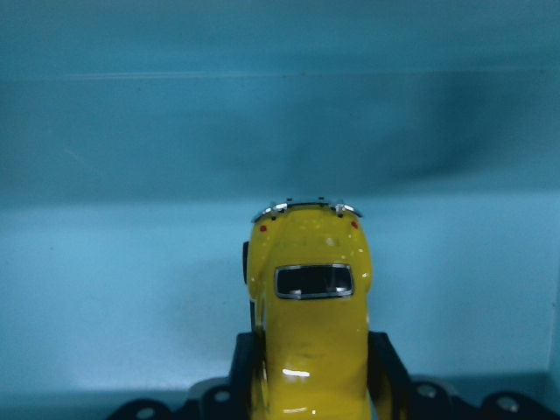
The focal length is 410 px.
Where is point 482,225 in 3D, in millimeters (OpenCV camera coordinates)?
(97, 7, 196)

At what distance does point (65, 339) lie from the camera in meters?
0.209

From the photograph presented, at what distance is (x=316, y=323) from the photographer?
138 mm

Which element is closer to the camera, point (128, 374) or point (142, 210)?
point (142, 210)

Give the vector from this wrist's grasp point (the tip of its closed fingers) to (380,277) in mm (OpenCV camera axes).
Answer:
(37, -24, 42)

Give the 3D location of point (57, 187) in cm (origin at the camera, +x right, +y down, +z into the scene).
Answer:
(-10.2, -1.0, 18.5)

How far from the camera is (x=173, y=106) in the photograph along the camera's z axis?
7.09 inches

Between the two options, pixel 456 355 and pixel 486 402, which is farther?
pixel 456 355

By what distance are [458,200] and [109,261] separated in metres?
0.169

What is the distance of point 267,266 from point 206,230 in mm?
58

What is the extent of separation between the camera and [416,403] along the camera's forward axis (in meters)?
0.113

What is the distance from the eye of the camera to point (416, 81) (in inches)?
7.10

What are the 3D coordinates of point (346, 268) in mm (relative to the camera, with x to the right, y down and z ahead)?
(23, 20, 141)

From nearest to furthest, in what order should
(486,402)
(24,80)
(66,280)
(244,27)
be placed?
1. (486,402)
2. (244,27)
3. (24,80)
4. (66,280)

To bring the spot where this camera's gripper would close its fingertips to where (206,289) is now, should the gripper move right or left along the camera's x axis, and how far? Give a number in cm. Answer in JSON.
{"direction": "left", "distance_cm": 4.9}

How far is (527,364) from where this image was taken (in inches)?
8.42

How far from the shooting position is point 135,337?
0.210 m

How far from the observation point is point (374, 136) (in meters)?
0.182

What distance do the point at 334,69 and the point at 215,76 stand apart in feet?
0.172

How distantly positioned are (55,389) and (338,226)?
0.591ft

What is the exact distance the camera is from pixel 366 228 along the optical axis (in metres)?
0.192

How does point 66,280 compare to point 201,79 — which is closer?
point 201,79

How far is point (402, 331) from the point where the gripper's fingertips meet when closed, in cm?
7.2

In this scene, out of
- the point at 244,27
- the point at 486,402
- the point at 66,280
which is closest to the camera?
the point at 486,402

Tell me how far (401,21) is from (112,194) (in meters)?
0.140

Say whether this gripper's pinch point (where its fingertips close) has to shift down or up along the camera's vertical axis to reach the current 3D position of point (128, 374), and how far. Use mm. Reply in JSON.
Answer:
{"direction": "down", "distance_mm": 29}

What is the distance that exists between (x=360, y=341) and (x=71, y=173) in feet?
0.471
